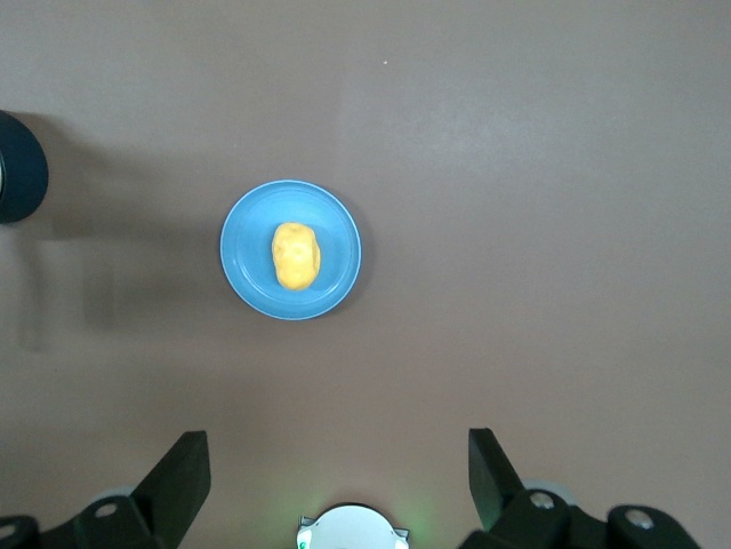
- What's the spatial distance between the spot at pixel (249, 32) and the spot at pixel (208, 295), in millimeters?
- approximately 367 millimeters
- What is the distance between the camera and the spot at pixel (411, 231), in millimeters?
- approximately 626 millimeters
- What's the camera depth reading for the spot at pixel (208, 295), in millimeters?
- approximately 657 millimeters
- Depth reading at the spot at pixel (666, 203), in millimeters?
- approximately 605 millimeters
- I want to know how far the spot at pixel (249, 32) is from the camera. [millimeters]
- approximately 577 millimeters
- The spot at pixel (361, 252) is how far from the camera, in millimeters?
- approximately 623 millimeters
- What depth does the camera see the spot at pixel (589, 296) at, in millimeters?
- approximately 637 millimeters
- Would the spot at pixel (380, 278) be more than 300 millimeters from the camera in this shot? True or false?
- true
